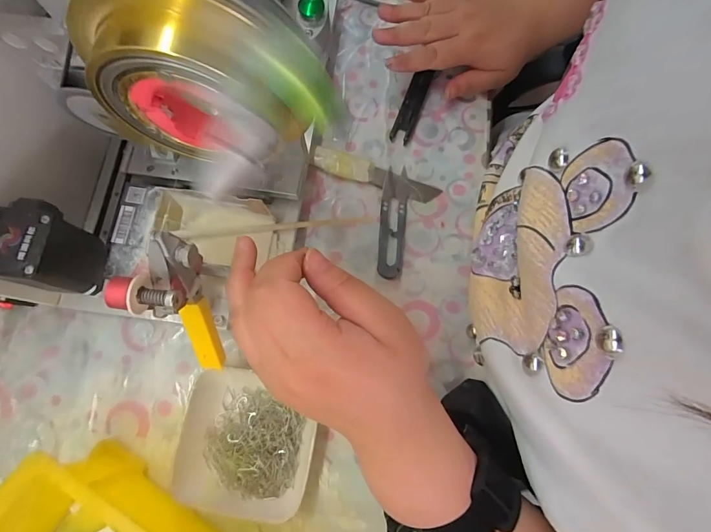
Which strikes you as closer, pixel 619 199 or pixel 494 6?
pixel 619 199

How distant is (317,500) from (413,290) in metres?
0.177

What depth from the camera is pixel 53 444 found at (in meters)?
0.301

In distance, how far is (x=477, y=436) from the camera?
0.257 meters

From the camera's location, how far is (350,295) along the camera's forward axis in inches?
7.55

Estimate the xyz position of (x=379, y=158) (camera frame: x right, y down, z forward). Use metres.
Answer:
(0.022, -0.099, 0.359)

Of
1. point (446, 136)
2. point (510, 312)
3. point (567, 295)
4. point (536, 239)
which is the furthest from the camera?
point (446, 136)

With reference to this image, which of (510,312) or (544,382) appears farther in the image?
(510,312)

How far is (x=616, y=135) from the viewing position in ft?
0.670

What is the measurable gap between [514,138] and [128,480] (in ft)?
1.308

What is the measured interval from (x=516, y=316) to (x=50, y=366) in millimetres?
361

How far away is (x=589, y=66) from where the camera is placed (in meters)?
0.217

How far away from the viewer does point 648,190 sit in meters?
0.194

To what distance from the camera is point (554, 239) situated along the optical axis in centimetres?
22.7

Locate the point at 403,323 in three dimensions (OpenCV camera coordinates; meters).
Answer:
(0.023, 0.028, 0.193)

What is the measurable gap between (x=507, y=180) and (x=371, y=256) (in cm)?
12.6

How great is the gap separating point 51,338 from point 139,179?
15.1 centimetres

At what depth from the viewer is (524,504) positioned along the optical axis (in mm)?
229

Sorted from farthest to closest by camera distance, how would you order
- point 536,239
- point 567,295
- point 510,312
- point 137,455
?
point 137,455, point 510,312, point 536,239, point 567,295

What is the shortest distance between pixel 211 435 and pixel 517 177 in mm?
310

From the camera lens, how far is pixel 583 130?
218 mm

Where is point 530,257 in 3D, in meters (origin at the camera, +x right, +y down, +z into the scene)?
(0.103, -0.005, 0.230)

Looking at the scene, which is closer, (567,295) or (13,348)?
(567,295)
